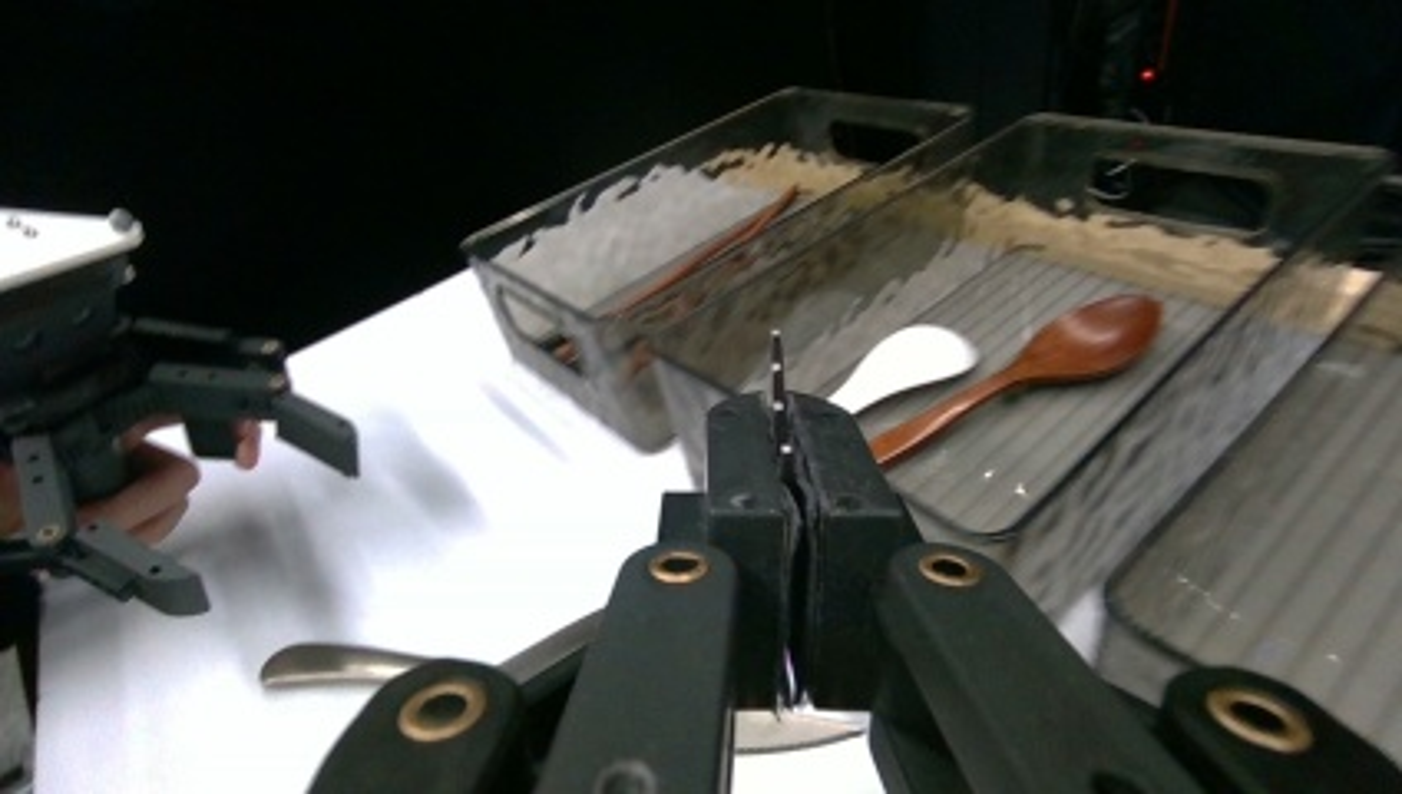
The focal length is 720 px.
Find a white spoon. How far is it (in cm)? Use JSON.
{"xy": [920, 355], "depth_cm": 33.3}
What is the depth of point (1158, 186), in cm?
154.4
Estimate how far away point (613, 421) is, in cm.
35.1
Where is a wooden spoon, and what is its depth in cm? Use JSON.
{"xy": [1096, 339], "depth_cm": 30.9}
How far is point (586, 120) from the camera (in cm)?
99.1
